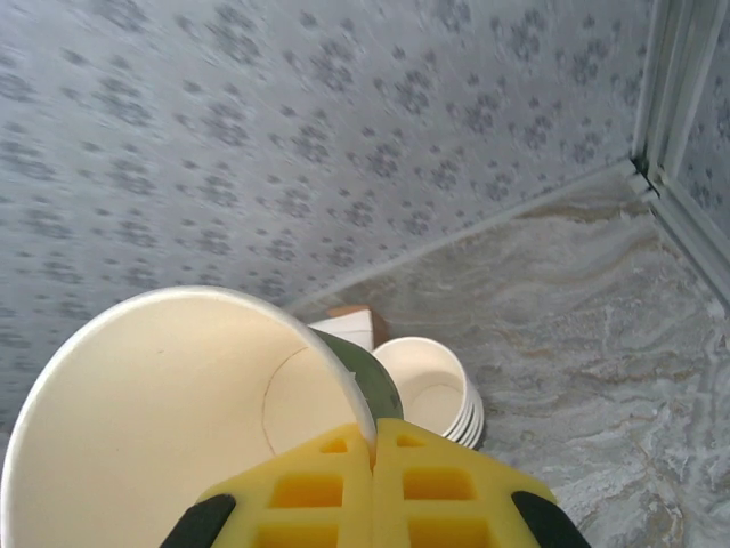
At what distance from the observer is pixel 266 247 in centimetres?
58.2

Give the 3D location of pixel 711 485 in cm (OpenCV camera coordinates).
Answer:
(30.8, 18.9, 39.5)

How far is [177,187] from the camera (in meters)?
0.473

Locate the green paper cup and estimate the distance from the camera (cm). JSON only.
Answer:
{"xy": [171, 422], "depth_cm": 13.0}

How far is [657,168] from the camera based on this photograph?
1.856 feet

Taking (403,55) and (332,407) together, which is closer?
(332,407)

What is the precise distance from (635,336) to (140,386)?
1.633 feet

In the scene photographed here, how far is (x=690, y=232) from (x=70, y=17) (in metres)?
0.645

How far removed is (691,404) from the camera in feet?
1.401

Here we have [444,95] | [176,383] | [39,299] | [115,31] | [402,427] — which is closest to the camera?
[402,427]

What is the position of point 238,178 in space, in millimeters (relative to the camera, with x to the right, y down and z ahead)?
(-138, -104, 481)

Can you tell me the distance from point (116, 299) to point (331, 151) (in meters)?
0.368

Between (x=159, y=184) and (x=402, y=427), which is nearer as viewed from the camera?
(x=402, y=427)

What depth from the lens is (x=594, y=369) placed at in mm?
474

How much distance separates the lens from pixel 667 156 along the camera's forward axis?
1.822 feet

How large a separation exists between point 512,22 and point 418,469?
439 millimetres

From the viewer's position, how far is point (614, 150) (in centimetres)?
57.4

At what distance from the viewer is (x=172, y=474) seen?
0.129 meters
